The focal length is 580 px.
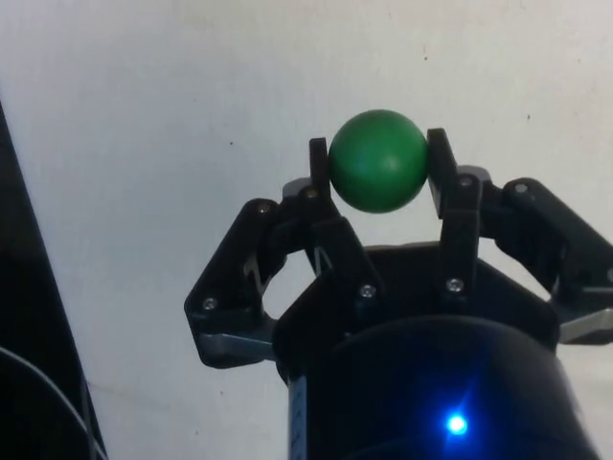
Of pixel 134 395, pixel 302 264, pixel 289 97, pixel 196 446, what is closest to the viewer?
pixel 289 97

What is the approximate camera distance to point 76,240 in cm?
55.6

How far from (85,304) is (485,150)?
420 millimetres

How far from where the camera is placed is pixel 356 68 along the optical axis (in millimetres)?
447

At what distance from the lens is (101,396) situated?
0.696 metres

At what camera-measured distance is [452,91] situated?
456 millimetres

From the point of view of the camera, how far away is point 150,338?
0.633m

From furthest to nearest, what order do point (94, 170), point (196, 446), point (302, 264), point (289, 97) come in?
1. point (196, 446)
2. point (302, 264)
3. point (94, 170)
4. point (289, 97)

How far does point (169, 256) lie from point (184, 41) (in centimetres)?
21.0

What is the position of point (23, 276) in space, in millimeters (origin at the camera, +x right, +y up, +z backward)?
(-286, -36, -590)

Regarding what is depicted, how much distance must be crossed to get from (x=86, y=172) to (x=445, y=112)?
30.9 cm

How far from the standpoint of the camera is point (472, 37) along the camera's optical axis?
0.431 metres

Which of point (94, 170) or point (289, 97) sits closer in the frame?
point (289, 97)

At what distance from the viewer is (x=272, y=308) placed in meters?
0.598

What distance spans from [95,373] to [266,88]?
405mm

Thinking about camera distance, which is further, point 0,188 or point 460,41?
point 0,188

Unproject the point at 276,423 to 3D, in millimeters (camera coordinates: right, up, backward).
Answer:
(-39, -223, -714)

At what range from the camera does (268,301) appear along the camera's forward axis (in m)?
0.593

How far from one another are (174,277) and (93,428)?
0.948 ft

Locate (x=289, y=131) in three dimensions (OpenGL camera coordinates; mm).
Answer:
(-15, 90, -481)

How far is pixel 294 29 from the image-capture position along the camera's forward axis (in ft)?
1.414

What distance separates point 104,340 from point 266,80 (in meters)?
0.352
